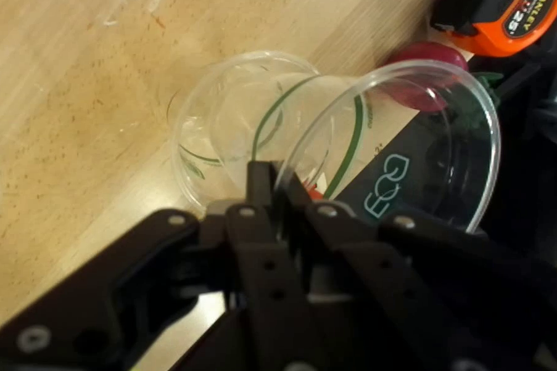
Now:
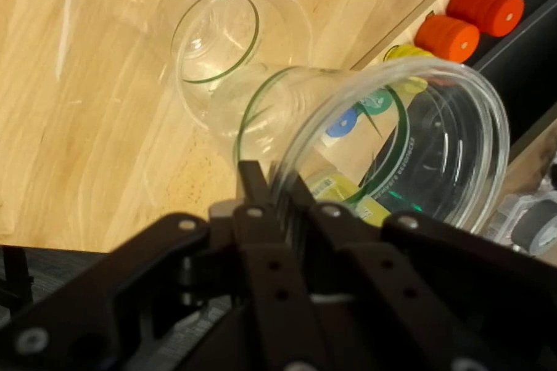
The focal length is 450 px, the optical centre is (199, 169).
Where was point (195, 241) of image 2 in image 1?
on the gripper
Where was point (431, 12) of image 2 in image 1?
hidden
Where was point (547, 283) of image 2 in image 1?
on the gripper
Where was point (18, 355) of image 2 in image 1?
on the gripper
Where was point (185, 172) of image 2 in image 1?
out of view
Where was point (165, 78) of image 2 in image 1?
out of view
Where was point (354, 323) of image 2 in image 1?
on the gripper
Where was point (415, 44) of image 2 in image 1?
hidden
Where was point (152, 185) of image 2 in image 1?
out of view
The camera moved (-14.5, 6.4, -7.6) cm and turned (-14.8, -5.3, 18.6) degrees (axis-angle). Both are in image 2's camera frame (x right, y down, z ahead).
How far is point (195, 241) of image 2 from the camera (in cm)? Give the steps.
In image 1: it moves with the camera, so can't triangulate
Depth ≈ 11.9 cm
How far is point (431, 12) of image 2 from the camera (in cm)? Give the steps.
In image 1: hidden, so can't triangulate
Depth ≈ 44.3 cm
